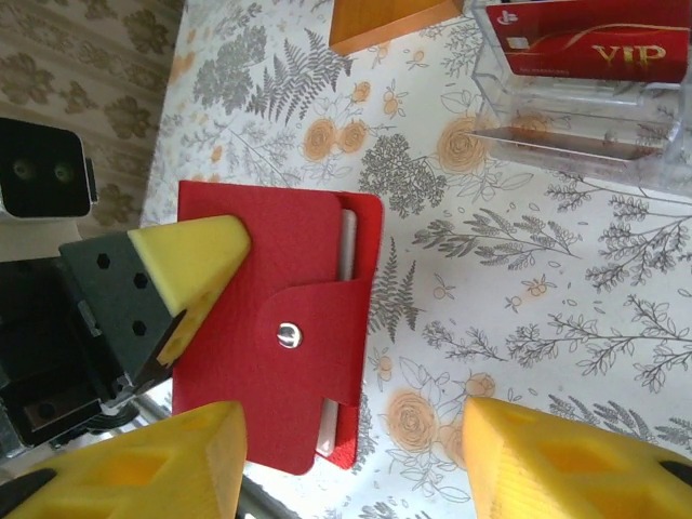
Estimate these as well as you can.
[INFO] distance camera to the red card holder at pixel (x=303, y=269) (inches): 6.1
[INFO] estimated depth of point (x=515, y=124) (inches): 10.6
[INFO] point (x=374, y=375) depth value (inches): 12.3
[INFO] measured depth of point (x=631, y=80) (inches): 8.1
